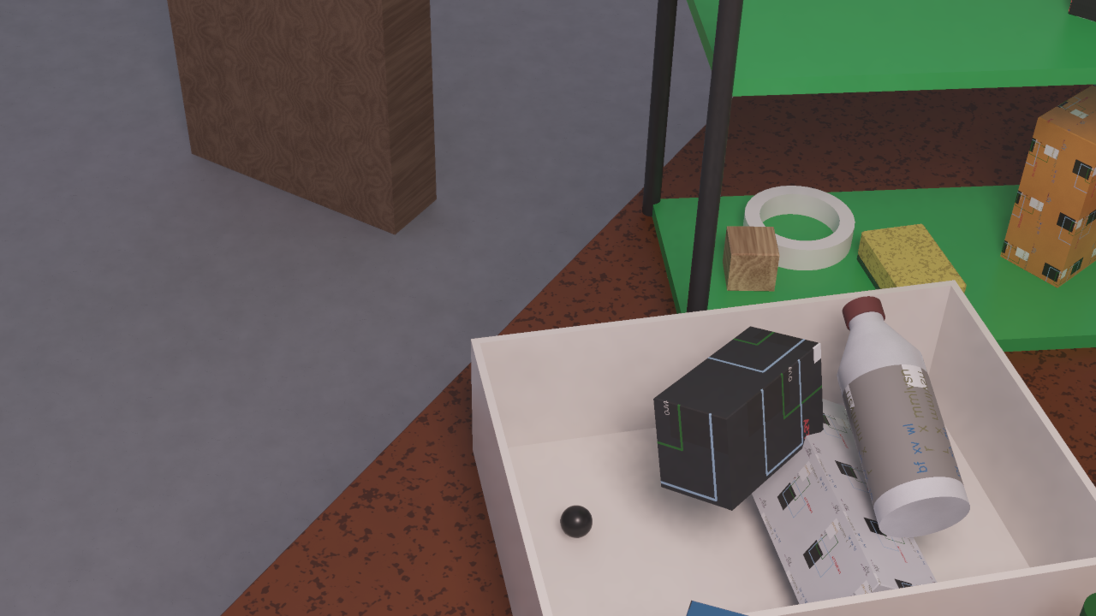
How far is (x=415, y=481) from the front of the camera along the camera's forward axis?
1.180 meters

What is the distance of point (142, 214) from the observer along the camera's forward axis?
295.0cm

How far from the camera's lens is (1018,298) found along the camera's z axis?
1352mm

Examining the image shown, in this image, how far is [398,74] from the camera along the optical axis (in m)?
2.713

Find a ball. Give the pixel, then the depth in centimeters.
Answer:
(576, 521), 111.7 centimeters

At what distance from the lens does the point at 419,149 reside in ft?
9.434

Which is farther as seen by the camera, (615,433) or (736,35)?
(615,433)

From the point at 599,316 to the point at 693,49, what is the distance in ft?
7.455

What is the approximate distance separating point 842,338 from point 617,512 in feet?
0.779

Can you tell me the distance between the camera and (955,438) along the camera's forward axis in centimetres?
122.1

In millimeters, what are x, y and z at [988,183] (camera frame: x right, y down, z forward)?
(455, -129, 1521)

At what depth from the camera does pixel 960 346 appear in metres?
1.192

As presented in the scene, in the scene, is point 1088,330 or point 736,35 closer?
point 736,35

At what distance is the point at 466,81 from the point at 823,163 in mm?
1924

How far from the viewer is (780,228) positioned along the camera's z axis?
142.8 cm

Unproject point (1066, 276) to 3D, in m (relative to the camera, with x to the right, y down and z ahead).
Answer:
(0.481, -0.029, 1.365)

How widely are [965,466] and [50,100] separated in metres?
2.594

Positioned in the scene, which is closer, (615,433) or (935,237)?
(615,433)
